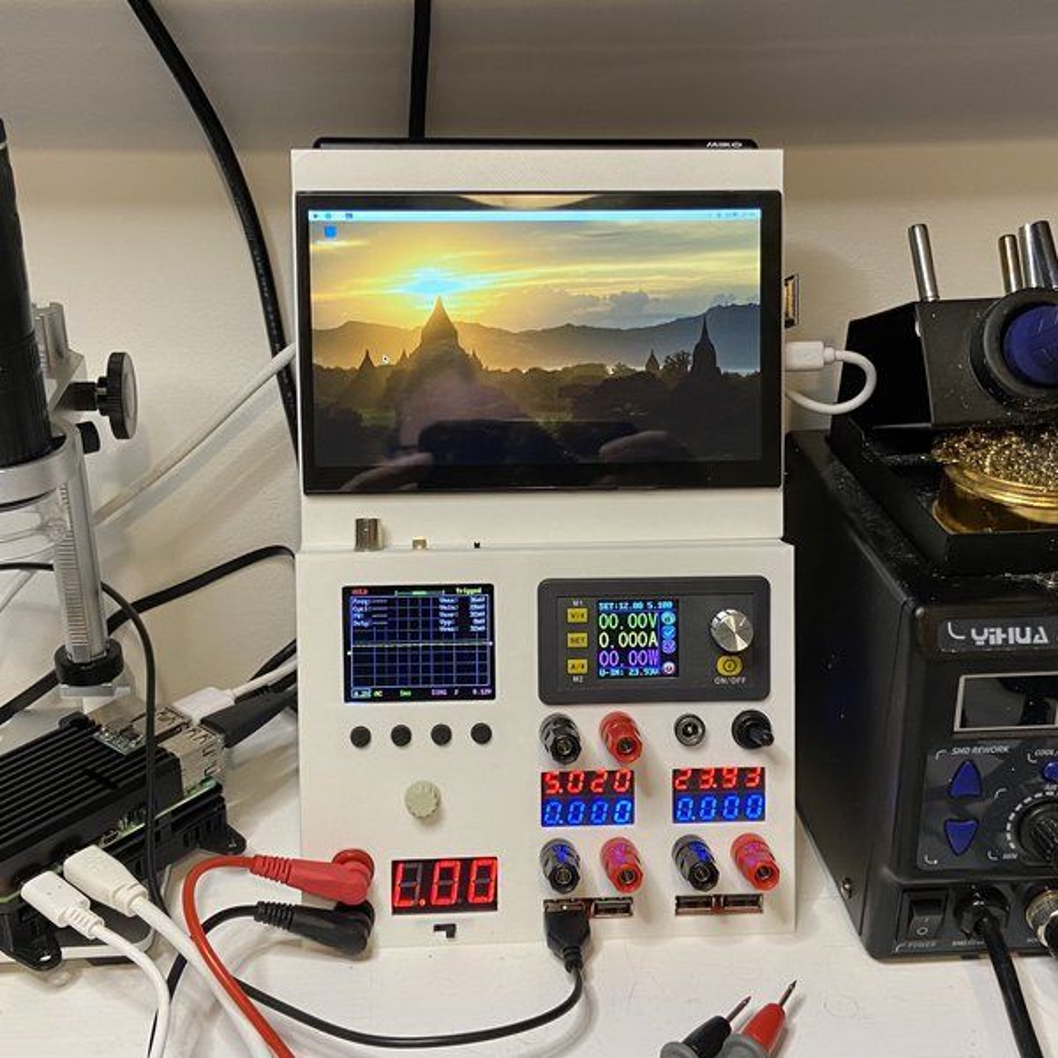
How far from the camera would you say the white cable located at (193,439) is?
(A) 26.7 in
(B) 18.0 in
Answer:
(A)
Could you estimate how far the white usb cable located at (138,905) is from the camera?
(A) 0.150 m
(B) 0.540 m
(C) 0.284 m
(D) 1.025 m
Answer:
(B)
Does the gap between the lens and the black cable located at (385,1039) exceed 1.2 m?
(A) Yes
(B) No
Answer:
(B)
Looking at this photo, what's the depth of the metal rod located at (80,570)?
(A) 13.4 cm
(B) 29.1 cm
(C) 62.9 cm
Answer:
(C)
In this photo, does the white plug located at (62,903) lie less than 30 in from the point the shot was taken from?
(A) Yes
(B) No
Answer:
(A)
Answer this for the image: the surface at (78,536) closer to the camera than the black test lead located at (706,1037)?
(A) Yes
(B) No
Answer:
(B)
